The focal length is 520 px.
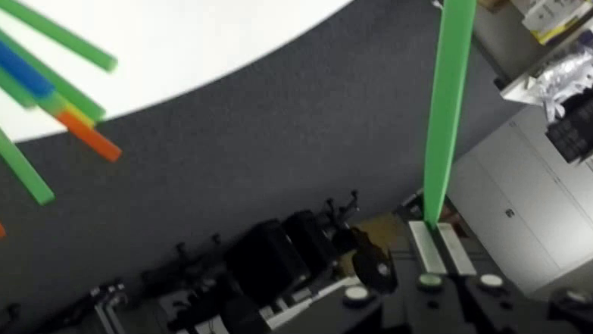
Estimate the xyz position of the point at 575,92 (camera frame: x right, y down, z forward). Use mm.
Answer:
(1030, -277, 1869)

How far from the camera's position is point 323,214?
5.004 m

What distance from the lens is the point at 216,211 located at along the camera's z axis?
3.430 m

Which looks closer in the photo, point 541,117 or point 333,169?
point 333,169

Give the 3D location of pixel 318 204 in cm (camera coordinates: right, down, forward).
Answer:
(20.7, 34.9, 471.2)

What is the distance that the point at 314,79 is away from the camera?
2.612 meters

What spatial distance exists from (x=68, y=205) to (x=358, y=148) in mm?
2205

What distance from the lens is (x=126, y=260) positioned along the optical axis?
129.83 inches

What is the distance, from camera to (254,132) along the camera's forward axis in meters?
2.741

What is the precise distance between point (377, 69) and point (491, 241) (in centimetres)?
449.0

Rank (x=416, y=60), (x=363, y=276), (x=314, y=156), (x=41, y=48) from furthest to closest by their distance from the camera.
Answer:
(x=363, y=276), (x=314, y=156), (x=416, y=60), (x=41, y=48)

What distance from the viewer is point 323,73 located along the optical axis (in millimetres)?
2599

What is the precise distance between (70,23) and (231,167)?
243.5 cm

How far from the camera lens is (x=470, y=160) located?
6563mm

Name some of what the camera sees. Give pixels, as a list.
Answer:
- green straw [454,64]

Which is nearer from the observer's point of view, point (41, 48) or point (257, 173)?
point (41, 48)

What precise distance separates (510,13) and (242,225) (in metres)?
2.589

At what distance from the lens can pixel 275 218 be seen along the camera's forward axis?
4.312 metres
